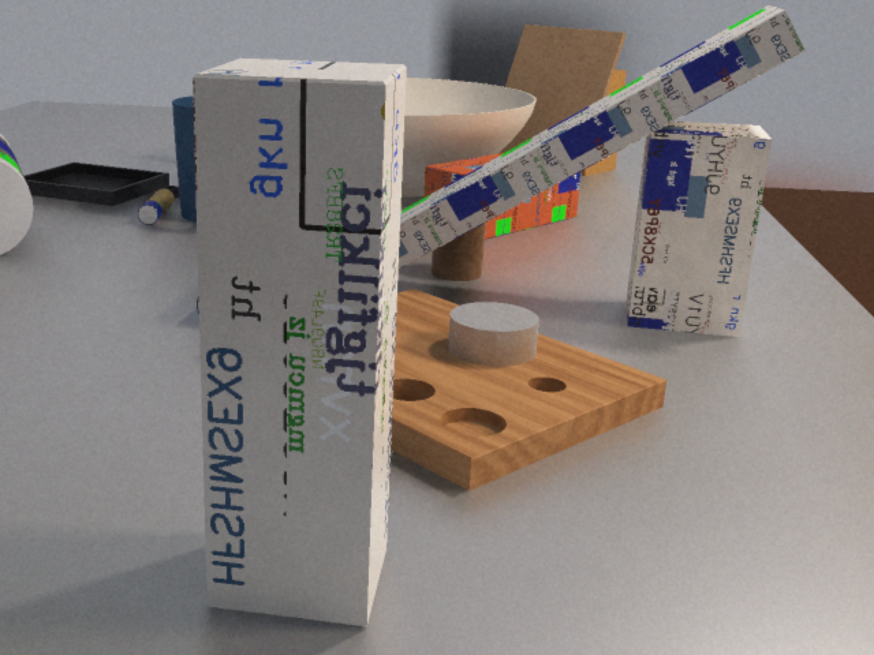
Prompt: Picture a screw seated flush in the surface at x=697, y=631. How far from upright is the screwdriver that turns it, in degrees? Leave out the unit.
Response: 0

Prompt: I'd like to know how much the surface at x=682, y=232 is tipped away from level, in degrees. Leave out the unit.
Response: 90

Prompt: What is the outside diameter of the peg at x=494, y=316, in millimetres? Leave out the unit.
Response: 39

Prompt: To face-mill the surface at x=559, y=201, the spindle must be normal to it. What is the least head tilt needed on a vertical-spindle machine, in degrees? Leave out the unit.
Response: 90

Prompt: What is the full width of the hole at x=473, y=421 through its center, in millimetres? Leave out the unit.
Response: 25

